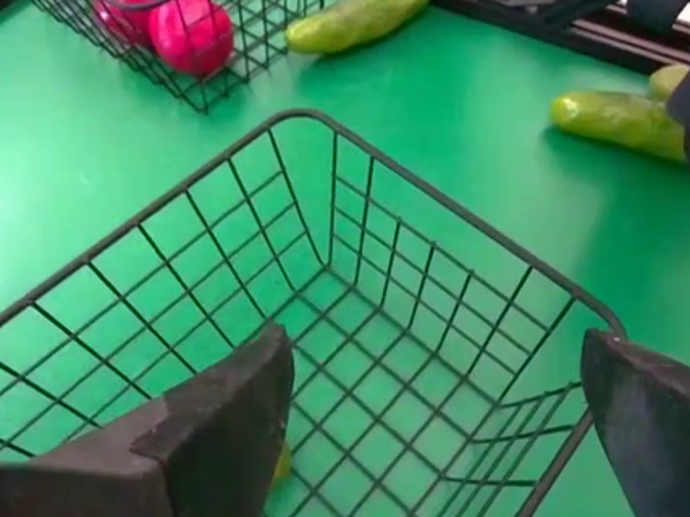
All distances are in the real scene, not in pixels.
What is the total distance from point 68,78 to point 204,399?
1.720 ft

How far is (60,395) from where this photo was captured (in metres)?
0.34

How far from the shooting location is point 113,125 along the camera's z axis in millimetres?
471

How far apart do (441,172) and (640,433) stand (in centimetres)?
36.5

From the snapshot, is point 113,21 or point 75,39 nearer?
point 113,21

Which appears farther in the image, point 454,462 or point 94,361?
point 94,361

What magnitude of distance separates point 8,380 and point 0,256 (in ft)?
0.33

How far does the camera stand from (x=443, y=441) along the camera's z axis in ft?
1.05

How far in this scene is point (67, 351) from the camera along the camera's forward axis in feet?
1.20

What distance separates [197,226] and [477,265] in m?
0.21

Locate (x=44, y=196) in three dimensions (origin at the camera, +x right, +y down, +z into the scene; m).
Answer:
(-0.236, -0.049, 0.435)

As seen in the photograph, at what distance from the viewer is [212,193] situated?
0.43 metres

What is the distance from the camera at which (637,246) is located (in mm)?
386

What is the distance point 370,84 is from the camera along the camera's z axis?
1.592ft

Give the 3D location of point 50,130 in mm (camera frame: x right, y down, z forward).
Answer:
(-251, -110, 472)

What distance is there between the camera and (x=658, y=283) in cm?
36.9

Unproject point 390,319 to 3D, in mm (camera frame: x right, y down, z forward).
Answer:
(32, 42, 364)

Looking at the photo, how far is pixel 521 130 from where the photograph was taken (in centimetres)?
45.1

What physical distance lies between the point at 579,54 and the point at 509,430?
383 millimetres

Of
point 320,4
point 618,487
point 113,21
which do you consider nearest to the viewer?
point 618,487

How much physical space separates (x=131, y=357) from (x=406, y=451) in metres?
0.19

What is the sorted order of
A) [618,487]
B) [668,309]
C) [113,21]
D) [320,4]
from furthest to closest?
[320,4], [113,21], [668,309], [618,487]

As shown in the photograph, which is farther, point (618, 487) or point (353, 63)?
point (353, 63)
